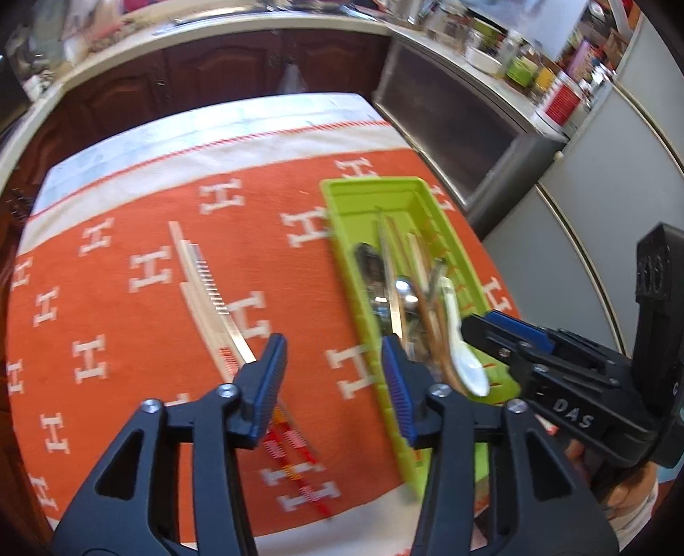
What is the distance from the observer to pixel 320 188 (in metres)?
0.298

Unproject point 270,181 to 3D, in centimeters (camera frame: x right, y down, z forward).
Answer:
(-8.3, -11.2, 28.9)

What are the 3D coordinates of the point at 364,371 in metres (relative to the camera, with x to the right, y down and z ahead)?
(0.019, 0.079, 0.216)

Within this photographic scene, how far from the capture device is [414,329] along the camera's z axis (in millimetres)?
225

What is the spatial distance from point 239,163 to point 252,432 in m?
0.312

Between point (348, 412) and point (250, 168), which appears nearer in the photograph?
point (348, 412)

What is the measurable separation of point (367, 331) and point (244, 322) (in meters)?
0.103

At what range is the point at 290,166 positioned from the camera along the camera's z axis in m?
0.306

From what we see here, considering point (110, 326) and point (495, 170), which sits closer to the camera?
point (110, 326)

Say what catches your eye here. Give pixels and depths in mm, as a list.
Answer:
- green tray (368, 191): 266 mm
- loose chopsticks (212, 299): 215 mm
- orange cloth (126, 324): 186 mm

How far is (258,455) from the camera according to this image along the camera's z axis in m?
0.168

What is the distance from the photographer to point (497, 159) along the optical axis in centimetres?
52.3

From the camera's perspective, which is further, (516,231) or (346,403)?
(516,231)

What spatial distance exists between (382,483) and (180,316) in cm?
22.6

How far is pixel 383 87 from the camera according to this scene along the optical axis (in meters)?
0.780

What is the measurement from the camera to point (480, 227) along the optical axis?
70.7 centimetres

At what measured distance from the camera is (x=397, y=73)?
691 millimetres

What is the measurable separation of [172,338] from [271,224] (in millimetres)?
149
